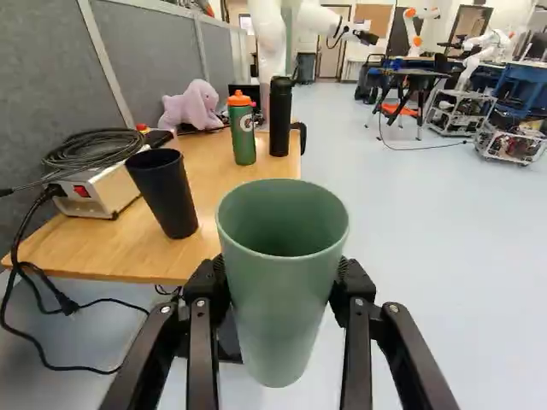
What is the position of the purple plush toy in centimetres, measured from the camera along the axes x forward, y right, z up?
(85.2, -37.2, 44.4)
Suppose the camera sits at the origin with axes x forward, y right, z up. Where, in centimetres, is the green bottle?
(59.5, -11.9, 30.4)
